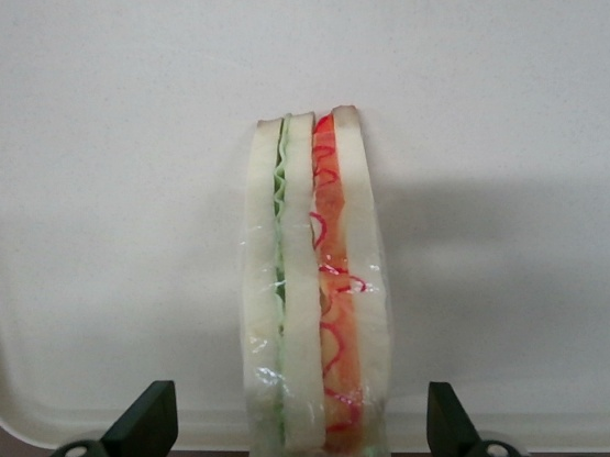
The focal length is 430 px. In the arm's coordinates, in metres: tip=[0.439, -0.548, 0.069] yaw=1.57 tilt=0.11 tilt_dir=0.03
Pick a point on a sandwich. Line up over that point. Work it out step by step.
Sandwich: at (313, 301)
Where the gripper would land: (305, 388)
Gap right in the picture ≈ 0.005 m
Gap up in the picture ≈ 0.041 m
Picture right, in the arm's axes = (cos(yaw), sin(yaw)) = (cos(1.57), sin(1.57)) = (0.001, 1.000)
Picture up, in the arm's axes = (-sin(yaw), cos(yaw)) = (-1.000, 0.001)
Move = gap right · picture right + gap up · picture up = 0.005 · (0.001, 1.000) + 0.041 · (-1.000, 0.001) = (-0.041, 0.005) m
New position = tip + move = (0.439, -0.548) + (-0.041, 0.005) = (0.398, -0.543) m
Distance to move = √((-0.041)² + 0.005²) = 0.041 m
Lined up already (within 0.02 m)? 0.041 ≥ 0.02, so no
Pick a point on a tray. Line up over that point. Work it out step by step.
Tray: at (532, 146)
Where the gripper would land: (305, 388)
Gap right in the picture ≈ 0.107 m
Gap up in the picture ≈ 0.086 m
Picture right, in the arm's axes = (cos(yaw), sin(yaw)) = (cos(1.57), sin(1.57)) = (0.001, 1.000)
Picture up, in the arm's axes = (-sin(yaw), cos(yaw)) = (-1.000, 0.001)
Move = gap right · picture right + gap up · picture up = 0.107 · (0.001, 1.000) + 0.086 · (-1.000, 0.001) = (-0.086, 0.107) m
New position = tip + move = (0.439, -0.548) + (-0.086, 0.107) = (0.353, -0.441) m
Distance to move = √((-0.086)² + 0.107²) = 0.137 m
Lined up already (within 0.02 m)? 0.137 ≥ 0.02, so no
